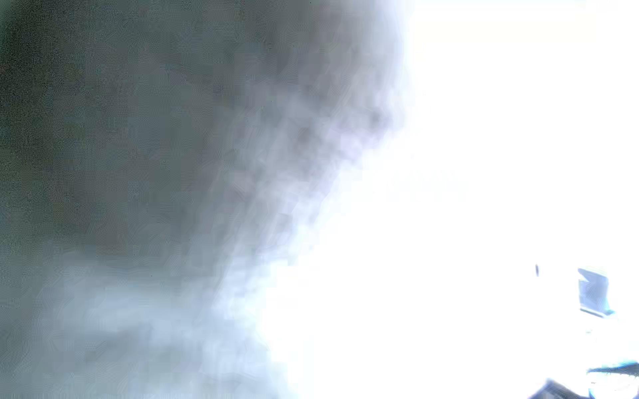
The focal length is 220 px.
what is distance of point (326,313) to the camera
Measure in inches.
1.7
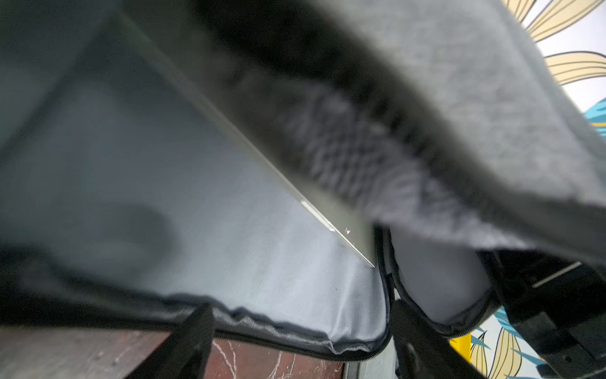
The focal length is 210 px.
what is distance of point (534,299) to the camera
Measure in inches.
5.4
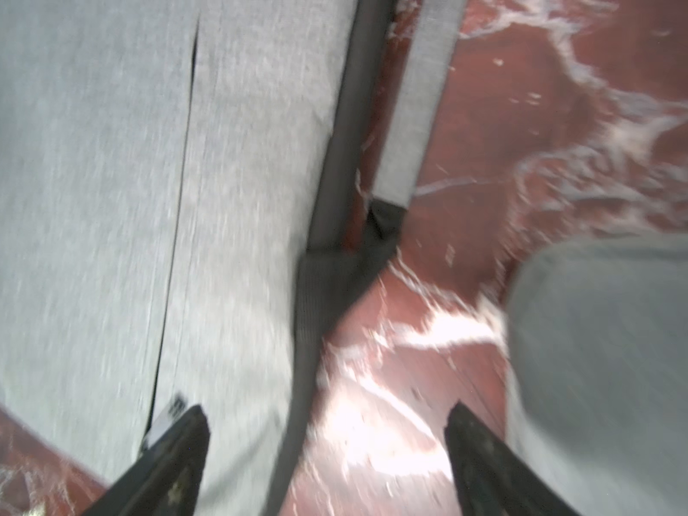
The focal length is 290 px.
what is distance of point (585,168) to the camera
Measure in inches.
5.1
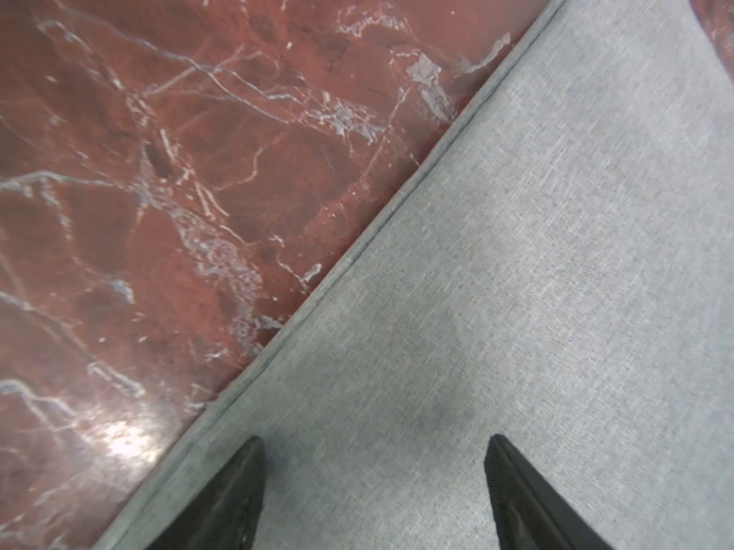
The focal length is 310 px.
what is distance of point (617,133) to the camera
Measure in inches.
5.3
